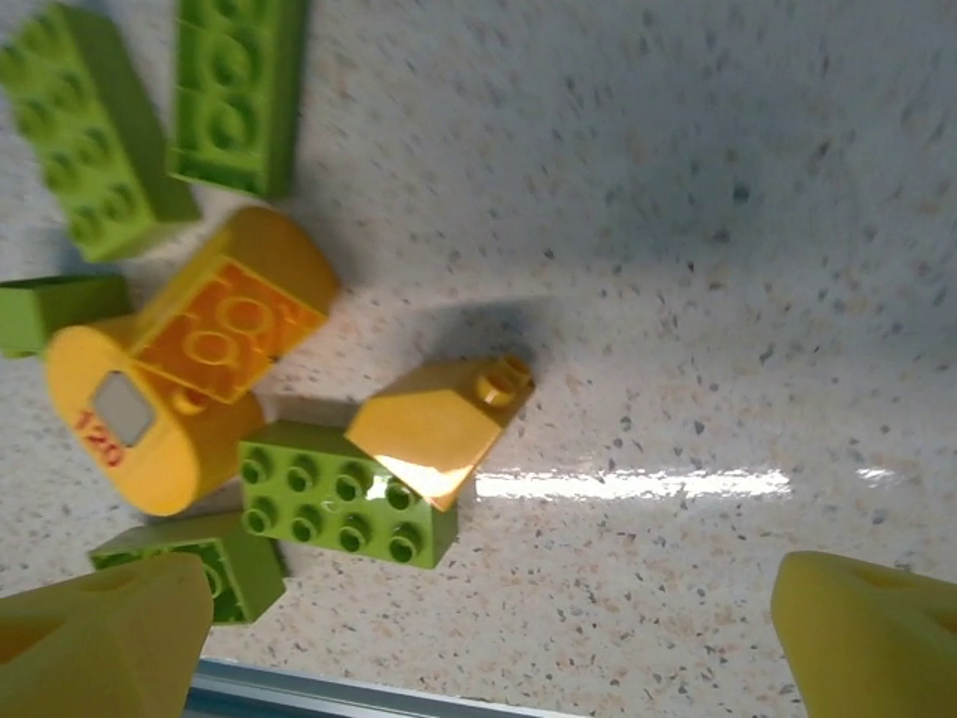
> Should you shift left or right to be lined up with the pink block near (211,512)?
This photo doesn't show any pink block.
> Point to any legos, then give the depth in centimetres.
(347,516), 17 centimeters
